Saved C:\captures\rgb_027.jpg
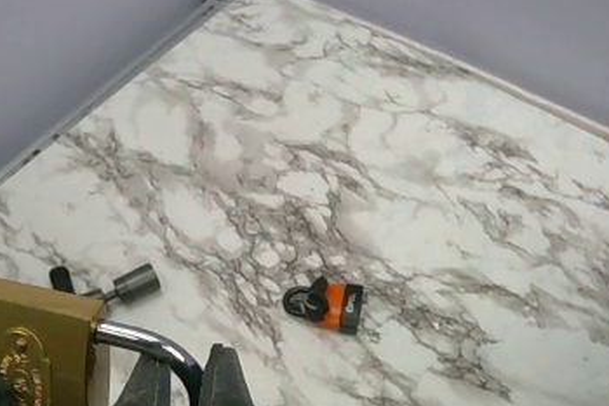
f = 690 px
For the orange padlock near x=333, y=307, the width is 0.043 metres.
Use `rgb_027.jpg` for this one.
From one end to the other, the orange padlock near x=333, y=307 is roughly 0.073 metres.
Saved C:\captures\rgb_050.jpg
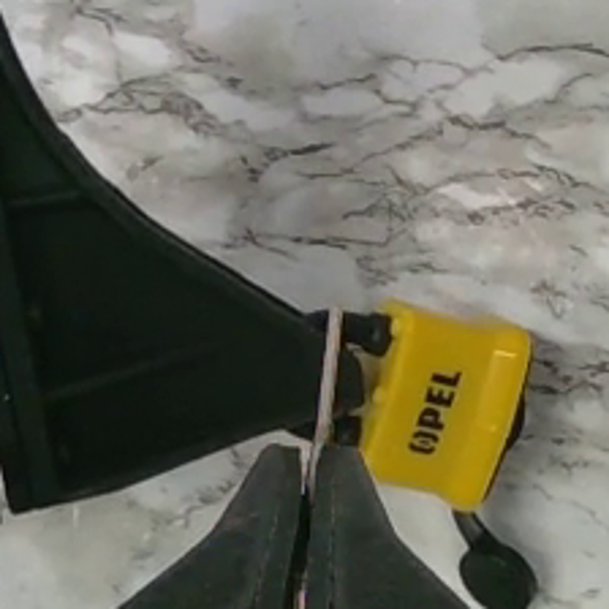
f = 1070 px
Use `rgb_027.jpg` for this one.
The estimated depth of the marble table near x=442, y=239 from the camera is 0.676 metres.
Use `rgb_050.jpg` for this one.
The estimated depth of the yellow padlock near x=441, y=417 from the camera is 0.266 metres.
